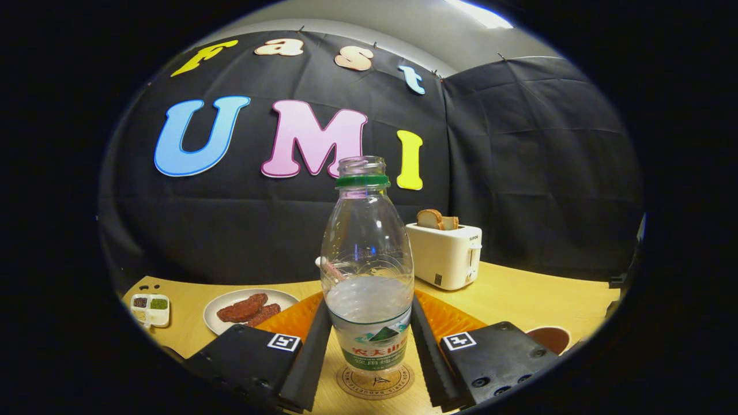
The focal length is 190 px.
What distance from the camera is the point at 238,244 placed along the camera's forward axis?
39.4cm

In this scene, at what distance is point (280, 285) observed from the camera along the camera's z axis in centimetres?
43.6

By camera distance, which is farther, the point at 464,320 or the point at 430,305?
the point at 430,305

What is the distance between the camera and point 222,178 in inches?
14.31

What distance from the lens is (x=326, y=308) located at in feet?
0.363

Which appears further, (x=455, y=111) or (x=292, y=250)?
(x=455, y=111)

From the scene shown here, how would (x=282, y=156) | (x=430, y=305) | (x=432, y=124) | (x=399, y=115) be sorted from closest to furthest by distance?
(x=430, y=305), (x=282, y=156), (x=399, y=115), (x=432, y=124)

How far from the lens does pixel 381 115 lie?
65.6 cm

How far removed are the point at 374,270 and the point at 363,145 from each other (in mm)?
601

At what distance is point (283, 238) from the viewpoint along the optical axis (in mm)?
466

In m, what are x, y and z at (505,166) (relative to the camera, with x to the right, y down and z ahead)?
(0.666, -0.287, 0.770)

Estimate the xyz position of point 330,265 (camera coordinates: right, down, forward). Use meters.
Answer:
(-0.025, 0.032, 0.100)

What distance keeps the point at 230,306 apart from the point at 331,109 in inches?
27.34

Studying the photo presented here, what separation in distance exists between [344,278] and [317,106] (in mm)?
627

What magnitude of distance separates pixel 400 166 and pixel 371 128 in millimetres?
203

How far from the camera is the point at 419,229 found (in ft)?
1.448

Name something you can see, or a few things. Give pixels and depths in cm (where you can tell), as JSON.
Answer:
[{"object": "round wooden coaster", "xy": [375, 383]}, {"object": "orange mat", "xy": [455, 317], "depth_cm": 9.0}, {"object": "clear plastic bottle", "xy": [367, 271]}, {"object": "dark cup", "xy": [548, 338]}, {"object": "small condiment dish", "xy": [151, 308]}, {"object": "wooden table", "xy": [519, 294], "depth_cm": 30.0}]

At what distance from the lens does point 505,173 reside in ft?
2.545
